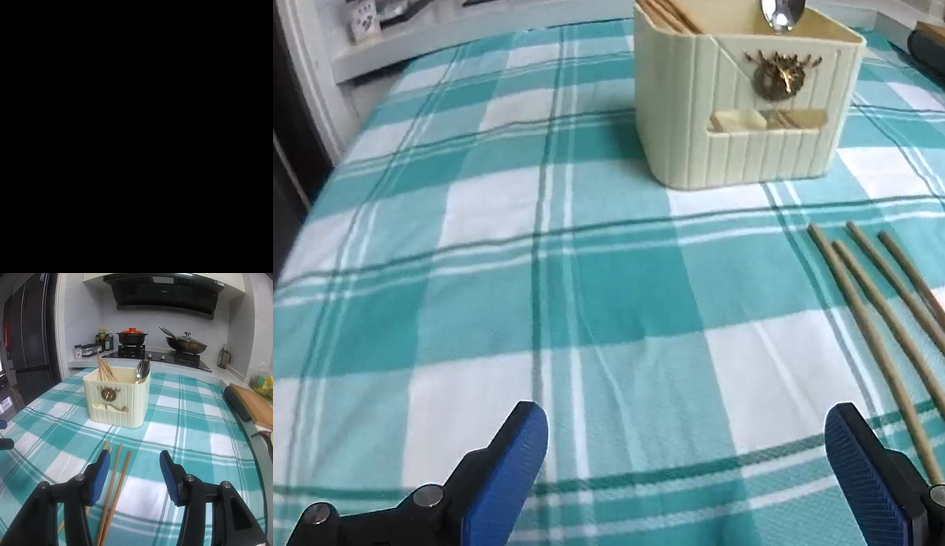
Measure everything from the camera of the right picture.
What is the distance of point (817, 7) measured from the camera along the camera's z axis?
59.3 centimetres

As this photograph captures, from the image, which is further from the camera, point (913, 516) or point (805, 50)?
point (805, 50)

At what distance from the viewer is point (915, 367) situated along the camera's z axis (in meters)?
0.20

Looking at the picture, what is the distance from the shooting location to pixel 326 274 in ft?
0.96

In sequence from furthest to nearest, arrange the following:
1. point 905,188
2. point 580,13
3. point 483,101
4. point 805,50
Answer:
1. point 580,13
2. point 483,101
3. point 905,188
4. point 805,50

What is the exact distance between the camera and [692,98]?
257 millimetres

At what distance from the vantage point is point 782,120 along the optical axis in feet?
0.89

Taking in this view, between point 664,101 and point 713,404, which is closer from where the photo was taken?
point 713,404

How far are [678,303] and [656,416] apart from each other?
7.1 centimetres

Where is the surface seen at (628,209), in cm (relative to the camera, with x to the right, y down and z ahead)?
(1.3, -4.5, 30.3)

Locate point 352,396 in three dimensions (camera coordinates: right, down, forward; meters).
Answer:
(-0.161, 0.071, 0.222)

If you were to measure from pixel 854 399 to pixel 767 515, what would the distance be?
0.08 metres

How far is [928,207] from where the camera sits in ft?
0.94

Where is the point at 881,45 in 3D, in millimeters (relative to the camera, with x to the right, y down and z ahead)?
(464, -423, 573)

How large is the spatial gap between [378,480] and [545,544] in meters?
0.10

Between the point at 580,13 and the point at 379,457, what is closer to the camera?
the point at 379,457

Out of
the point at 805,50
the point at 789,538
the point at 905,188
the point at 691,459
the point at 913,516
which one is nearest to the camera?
the point at 913,516

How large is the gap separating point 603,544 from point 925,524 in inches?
5.69

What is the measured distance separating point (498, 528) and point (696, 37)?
253mm

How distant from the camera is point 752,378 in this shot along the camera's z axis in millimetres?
208

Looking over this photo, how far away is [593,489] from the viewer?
0.18 m

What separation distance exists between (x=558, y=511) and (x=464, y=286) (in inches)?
6.08

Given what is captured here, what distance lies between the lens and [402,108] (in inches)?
19.00
